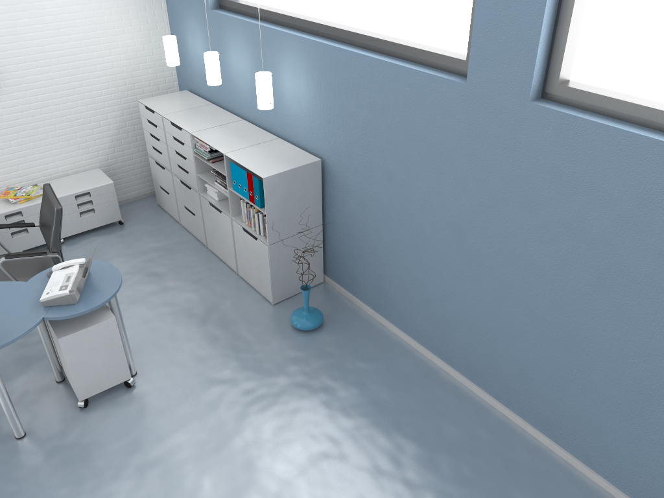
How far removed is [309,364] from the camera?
163 inches

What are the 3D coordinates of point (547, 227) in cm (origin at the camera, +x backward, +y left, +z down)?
(-299, -112, -11)

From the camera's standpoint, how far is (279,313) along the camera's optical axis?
463cm

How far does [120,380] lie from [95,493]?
2.62ft

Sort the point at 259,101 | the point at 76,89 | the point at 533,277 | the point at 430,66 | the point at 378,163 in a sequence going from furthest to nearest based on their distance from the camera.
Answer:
the point at 76,89 > the point at 259,101 > the point at 378,163 > the point at 430,66 > the point at 533,277

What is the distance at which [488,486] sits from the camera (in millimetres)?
3285

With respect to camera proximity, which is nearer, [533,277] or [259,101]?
[533,277]

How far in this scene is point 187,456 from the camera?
3.47m

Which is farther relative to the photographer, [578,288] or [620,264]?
[578,288]

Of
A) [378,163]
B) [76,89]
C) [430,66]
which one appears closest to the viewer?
[430,66]

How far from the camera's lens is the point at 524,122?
9.46 ft

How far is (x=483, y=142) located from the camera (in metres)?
3.14

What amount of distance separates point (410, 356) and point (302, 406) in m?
0.89

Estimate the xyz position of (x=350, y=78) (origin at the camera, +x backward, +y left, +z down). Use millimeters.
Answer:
(-3836, -123, -1140)

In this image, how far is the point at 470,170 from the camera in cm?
328

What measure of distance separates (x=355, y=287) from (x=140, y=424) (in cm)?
191

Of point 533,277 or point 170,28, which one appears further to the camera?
point 170,28

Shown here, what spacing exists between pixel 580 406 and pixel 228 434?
210cm

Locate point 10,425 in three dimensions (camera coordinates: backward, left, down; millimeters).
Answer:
(-3522, 1968, 1078)

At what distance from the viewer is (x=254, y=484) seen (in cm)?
331

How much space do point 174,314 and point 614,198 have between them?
333 centimetres

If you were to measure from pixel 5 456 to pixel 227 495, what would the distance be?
1418 millimetres

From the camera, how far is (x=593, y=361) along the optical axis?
304 centimetres
